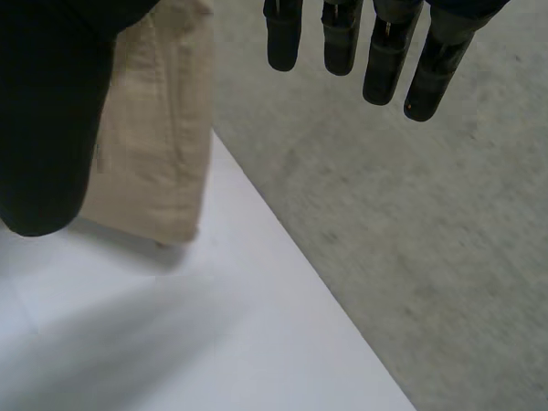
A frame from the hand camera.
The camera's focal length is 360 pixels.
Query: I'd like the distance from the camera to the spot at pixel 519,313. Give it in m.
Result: 0.616
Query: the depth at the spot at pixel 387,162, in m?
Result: 0.687
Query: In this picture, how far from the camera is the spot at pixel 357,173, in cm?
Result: 71.3
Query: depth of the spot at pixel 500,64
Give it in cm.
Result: 59.4
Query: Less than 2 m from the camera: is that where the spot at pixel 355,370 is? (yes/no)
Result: Yes
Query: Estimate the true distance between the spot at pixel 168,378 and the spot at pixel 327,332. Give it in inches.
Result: 13.8
